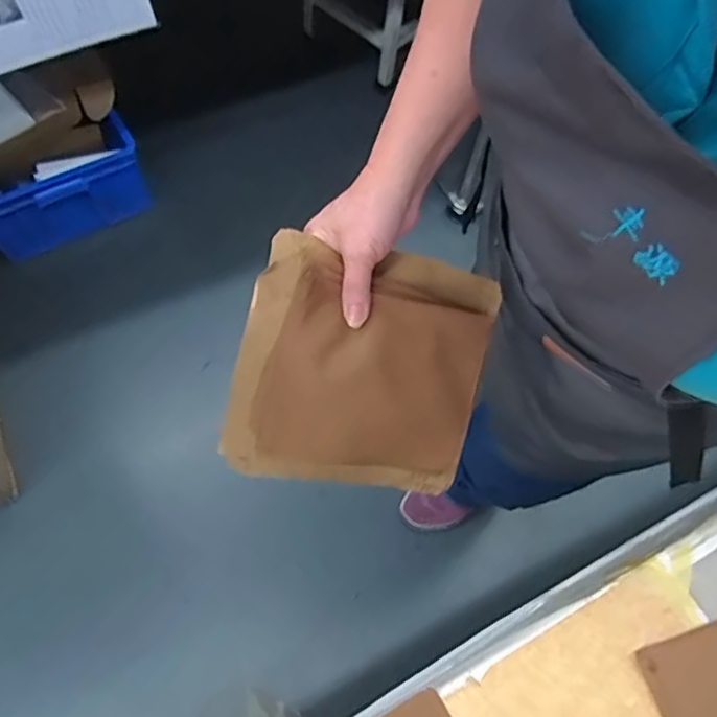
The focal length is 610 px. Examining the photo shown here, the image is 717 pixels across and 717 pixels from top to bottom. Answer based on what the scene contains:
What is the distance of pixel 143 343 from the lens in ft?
4.605

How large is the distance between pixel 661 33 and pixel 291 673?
1091mm

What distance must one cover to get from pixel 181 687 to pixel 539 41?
1.160 metres

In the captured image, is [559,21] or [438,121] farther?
[438,121]

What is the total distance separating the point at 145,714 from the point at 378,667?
0.409 meters

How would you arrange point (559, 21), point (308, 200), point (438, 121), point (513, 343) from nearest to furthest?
1. point (559, 21)
2. point (438, 121)
3. point (513, 343)
4. point (308, 200)

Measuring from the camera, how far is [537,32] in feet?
0.749

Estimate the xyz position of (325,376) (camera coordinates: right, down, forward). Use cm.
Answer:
(-2.5, 1.4, 46.8)

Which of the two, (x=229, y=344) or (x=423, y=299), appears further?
(x=229, y=344)

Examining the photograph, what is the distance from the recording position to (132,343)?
1390mm

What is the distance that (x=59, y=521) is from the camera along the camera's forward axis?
4.005 ft

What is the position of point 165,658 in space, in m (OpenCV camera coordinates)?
(-0.349, 0.544, 1.107)

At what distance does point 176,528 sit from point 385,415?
886 millimetres

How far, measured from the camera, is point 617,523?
3.674 ft

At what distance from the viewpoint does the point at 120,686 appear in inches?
42.58

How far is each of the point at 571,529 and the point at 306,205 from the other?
1016mm

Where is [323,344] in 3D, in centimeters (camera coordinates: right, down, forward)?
(-2.7, -1.1, 46.6)

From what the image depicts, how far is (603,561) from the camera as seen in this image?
56.7 cm

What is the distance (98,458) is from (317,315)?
3.257 ft

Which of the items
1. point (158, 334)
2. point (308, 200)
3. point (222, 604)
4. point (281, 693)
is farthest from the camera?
point (308, 200)

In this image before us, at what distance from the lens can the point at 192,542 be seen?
1.234m

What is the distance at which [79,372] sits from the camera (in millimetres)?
1314
